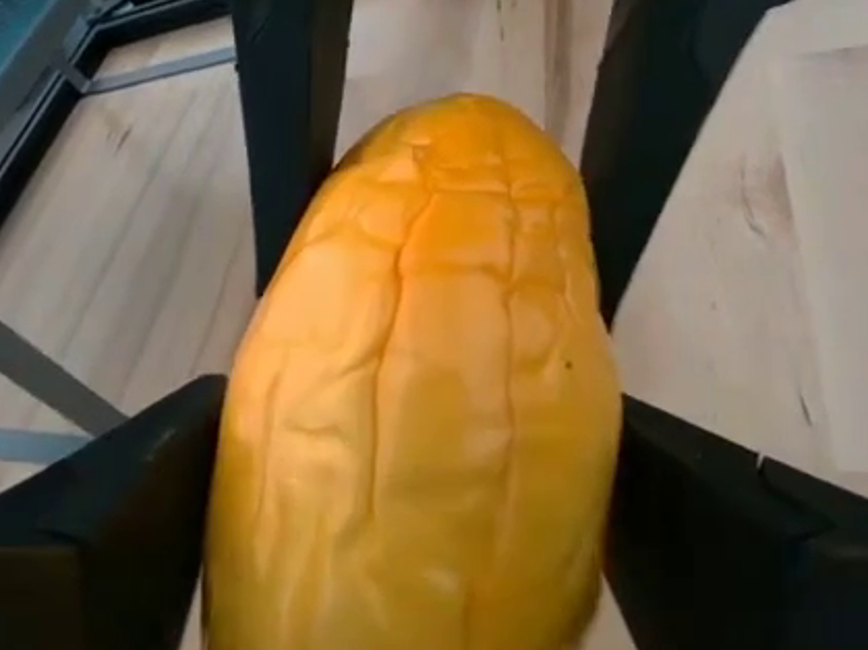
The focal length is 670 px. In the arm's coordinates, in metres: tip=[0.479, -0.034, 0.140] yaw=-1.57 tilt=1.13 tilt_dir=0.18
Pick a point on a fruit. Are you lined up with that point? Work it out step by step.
Fruit: pixel (419, 431)
Going straight down, the gripper lands at: (396, 411)
Error right in the picture ~ 0.011 m
Error up in the picture ~ -0.024 m
Picture right, in the arm's axes = (cos(yaw), sin(yaw)) = (cos(-1.57), sin(-1.57)) = (0.001, -1.000)
Picture up, in the arm's axes = (-sin(yaw), cos(yaw)) = (1.000, 0.001)
Move = error right * picture right + error up * picture up = 0.011 * (0.001, -1.000) + (-0.024) * (1.000, 0.001) = (-0.024, -0.011) m
New position = tip + move = (0.479, -0.034) + (-0.024, -0.011) = (0.455, -0.045) m
Distance to move = sqrt((-0.024)**2 + (-0.011)**2) = 0.026 m
Lined up (within 0.02 m)? 0.026 >= 0.02, so no
